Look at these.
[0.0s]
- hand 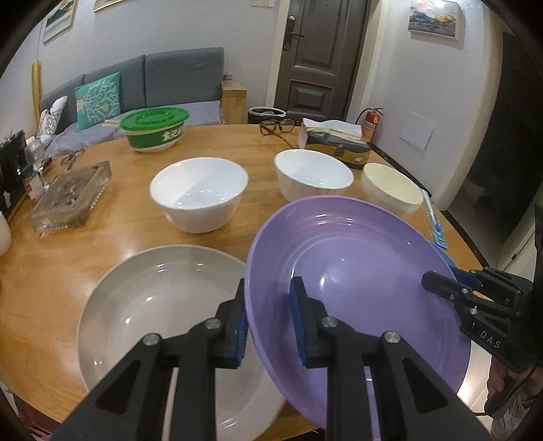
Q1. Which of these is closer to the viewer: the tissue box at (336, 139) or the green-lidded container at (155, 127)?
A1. green-lidded container

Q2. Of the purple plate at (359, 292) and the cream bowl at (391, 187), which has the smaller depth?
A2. purple plate

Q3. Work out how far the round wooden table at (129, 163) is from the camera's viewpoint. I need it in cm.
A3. 36.6

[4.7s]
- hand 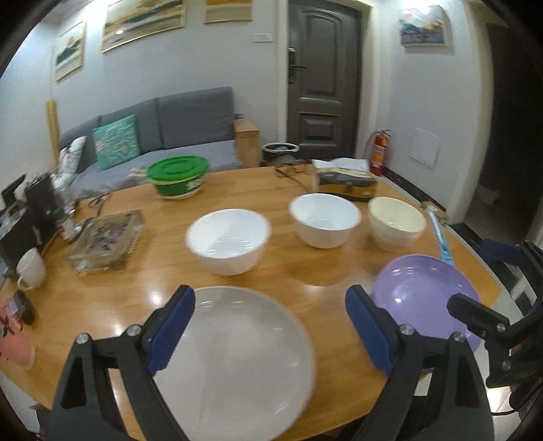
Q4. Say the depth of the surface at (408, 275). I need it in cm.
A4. 27.3

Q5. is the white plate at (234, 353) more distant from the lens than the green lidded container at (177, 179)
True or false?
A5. false

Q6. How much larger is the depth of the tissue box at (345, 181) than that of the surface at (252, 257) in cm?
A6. 18.3

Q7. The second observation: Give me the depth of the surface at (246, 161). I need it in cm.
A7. 108.7

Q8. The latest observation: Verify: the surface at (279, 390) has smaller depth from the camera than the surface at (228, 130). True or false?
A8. true

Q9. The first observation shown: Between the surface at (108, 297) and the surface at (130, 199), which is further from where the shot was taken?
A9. surface at (130, 199)

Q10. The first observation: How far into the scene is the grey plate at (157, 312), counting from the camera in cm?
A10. 16.7

